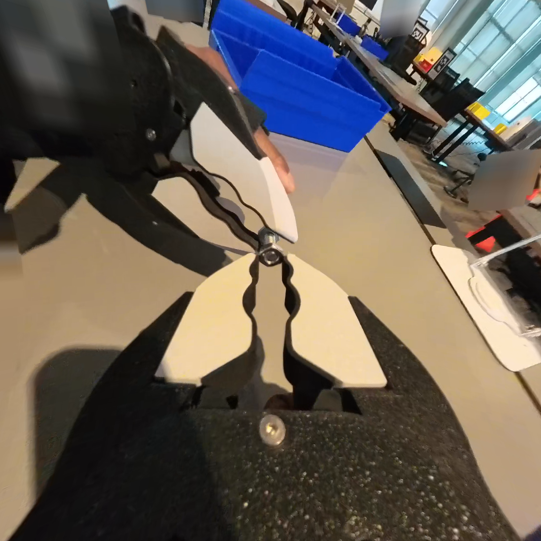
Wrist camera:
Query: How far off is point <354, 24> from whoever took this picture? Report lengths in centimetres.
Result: 274.3 cm
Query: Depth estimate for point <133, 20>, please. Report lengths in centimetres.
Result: 10.9 cm
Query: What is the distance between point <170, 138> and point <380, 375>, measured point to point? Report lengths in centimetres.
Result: 15.7 cm
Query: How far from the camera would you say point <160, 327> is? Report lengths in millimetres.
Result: 76 mm
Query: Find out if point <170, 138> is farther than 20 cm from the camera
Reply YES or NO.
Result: NO
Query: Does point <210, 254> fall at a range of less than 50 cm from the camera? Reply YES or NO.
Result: YES
